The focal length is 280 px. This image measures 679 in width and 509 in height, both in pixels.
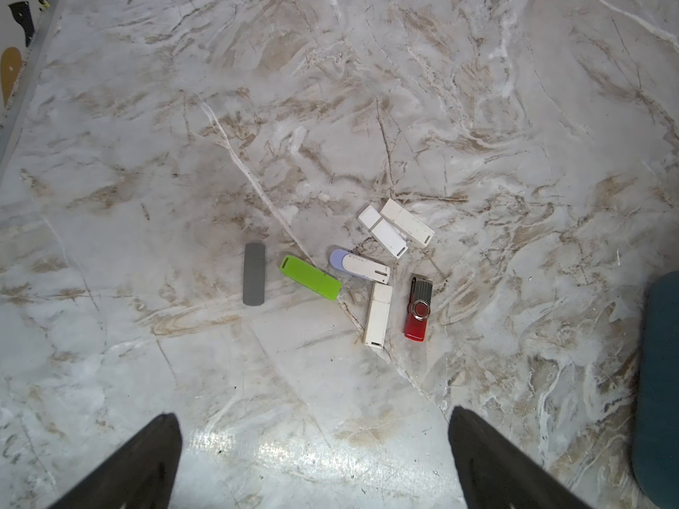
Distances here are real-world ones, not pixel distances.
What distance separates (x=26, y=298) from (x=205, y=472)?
204mm

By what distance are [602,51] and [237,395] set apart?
1.795 feet

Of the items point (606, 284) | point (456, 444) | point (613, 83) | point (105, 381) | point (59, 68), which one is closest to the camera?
point (456, 444)

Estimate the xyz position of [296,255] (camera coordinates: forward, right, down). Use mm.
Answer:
(268, -42, 2)

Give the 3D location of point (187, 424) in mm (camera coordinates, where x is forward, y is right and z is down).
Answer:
(227, -129, 135)

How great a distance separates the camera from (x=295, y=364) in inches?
9.90

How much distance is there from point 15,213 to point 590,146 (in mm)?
584

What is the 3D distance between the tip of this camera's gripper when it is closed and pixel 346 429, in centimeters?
18.4

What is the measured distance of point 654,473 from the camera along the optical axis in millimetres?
273

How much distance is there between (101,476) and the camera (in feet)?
0.202

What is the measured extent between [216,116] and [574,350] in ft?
1.378

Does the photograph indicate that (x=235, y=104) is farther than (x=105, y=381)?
Yes

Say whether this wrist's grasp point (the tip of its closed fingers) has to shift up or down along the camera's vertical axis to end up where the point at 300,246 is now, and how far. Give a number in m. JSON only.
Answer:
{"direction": "up", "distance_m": 0.060}

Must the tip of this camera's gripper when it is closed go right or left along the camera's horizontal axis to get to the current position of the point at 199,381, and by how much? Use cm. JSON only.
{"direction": "left", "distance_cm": 11.3}

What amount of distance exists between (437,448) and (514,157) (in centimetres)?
29.0

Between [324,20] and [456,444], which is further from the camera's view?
[324,20]

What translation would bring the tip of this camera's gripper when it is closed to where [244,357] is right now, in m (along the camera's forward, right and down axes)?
(0.151, -0.077, 0.032)

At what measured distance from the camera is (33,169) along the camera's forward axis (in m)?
0.235

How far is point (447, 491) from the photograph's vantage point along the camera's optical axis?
0.853 ft

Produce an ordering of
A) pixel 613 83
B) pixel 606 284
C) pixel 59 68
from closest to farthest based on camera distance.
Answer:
1. pixel 59 68
2. pixel 606 284
3. pixel 613 83

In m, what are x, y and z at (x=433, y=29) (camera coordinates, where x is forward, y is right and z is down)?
(0.339, 0.104, -0.236)

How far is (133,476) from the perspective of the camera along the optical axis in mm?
66

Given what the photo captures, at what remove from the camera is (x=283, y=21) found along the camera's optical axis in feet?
1.001

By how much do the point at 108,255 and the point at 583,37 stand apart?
0.568m

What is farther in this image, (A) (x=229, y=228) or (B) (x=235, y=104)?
(B) (x=235, y=104)

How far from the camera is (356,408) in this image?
0.256 m

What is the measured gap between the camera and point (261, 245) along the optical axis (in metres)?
0.261
